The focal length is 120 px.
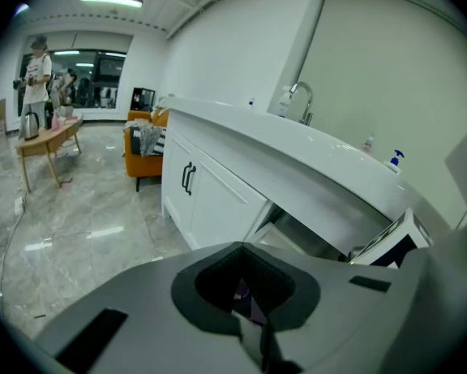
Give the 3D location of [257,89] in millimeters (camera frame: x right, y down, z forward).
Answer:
(149, -638, 659)

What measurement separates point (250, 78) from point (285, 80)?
252 mm

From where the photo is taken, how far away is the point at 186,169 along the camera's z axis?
1.402 ft

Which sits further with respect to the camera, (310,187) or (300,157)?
(310,187)

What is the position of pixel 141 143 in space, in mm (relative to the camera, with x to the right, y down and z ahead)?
(-662, -301, 739)

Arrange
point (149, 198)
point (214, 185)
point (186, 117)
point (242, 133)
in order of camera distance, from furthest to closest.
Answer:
point (149, 198)
point (186, 117)
point (214, 185)
point (242, 133)

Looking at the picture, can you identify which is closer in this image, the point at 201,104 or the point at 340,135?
the point at 201,104

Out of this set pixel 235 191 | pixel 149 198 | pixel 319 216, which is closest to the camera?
pixel 319 216

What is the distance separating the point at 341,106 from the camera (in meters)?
0.476

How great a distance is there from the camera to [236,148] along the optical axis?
265 millimetres

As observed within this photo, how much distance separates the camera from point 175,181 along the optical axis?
1.804 ft

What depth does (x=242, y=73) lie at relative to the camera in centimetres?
70.3

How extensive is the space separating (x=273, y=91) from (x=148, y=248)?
1189 millimetres

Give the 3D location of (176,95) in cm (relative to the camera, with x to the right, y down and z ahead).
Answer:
(-89.5, -138.0, 152.3)

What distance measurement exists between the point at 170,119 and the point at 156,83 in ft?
11.221

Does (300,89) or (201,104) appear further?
(300,89)

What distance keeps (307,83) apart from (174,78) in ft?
6.993

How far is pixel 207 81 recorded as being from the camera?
0.987 metres

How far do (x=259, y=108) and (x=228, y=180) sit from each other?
63.6cm

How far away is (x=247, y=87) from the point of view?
0.705 meters

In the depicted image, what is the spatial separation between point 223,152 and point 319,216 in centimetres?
24.7

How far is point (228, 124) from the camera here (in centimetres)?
22.4

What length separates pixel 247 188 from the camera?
26.2 cm
